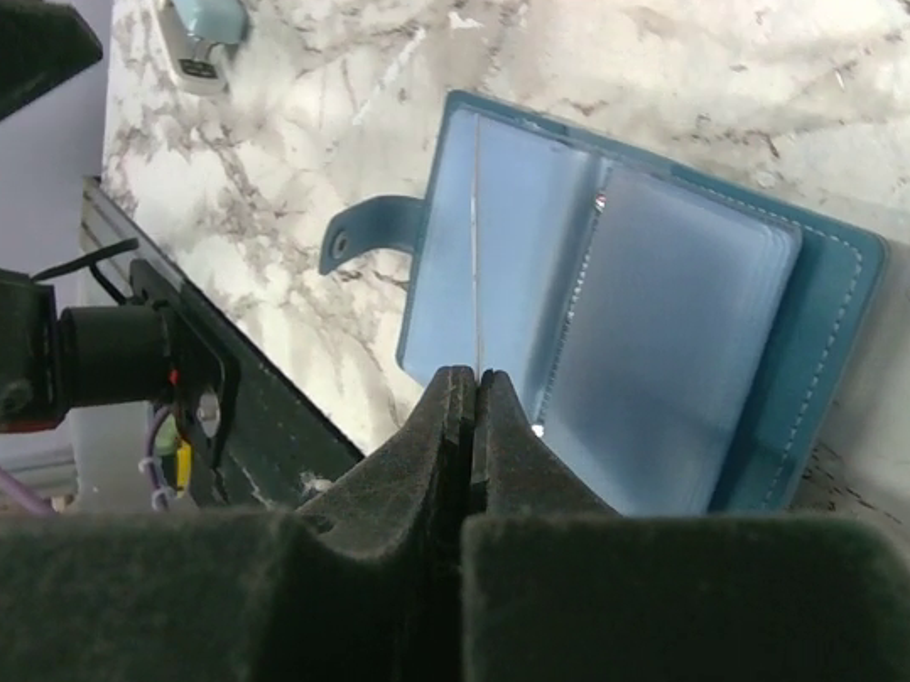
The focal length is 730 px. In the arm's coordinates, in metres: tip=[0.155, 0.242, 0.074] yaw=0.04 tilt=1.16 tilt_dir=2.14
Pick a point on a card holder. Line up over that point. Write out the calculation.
Card holder: pixel (672, 292)
Going straight down, the gripper lands at: (628, 374)
Error right in the picture ≈ 0.014 m
Error up in the picture ≈ 0.019 m
Picture right, in the arm's axes = (cos(yaw), sin(yaw)) = (cos(0.04), sin(0.04)) = (0.999, 0.040)
Picture up, in the arm's axes = (-sin(yaw), cos(yaw)) = (-0.040, 0.999)
Move = error right * picture right + error up * picture up = 0.014 * (0.999, 0.040) + 0.019 * (-0.040, 0.999) = (0.013, 0.020) m
Goal = tip + move = (0.155, 0.242) + (0.013, 0.020) = (0.168, 0.262) m
Length of the move = sqrt(0.013^2 + 0.020^2) = 0.024 m
Lined up before the move (within 0.02 m)? 0.024 >= 0.02, so no
